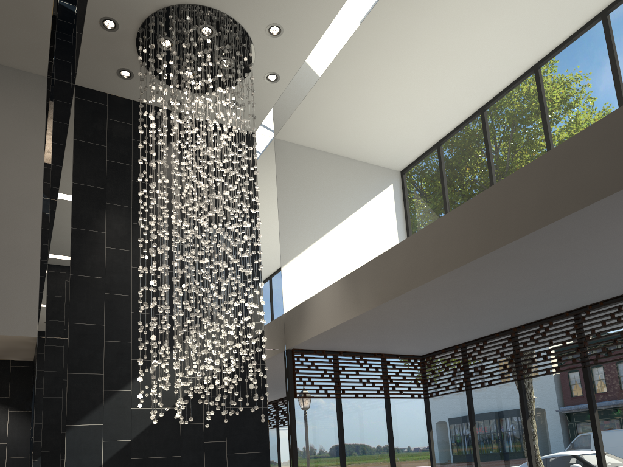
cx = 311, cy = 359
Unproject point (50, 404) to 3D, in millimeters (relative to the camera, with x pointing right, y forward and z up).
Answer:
(-2730, 5493, -474)

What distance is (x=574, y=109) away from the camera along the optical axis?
235 inches

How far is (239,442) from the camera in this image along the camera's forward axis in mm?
6415

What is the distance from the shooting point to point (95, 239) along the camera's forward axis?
6.05m

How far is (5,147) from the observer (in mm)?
5771

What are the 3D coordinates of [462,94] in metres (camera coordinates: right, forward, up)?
(1.99, 6.90, 3.49)

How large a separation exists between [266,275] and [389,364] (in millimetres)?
2196

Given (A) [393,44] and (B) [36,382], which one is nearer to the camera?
(B) [36,382]

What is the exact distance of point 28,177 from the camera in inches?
229

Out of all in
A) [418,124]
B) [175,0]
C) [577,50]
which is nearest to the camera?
[175,0]

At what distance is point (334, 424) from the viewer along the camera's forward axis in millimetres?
7114

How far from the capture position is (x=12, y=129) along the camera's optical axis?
585 cm

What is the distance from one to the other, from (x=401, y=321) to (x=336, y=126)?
331 cm

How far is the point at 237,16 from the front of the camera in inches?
216

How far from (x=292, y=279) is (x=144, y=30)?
3.29 m

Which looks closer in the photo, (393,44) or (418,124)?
(393,44)

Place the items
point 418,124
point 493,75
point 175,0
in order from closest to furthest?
1. point 175,0
2. point 493,75
3. point 418,124

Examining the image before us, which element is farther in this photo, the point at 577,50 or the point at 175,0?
the point at 577,50

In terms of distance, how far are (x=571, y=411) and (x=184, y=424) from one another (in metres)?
4.41

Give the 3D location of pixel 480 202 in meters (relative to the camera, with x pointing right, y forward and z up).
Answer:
(1.31, 4.08, 1.22)

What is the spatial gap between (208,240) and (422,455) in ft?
14.1

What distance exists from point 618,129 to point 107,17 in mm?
5008

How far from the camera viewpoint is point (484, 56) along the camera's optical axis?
247 inches
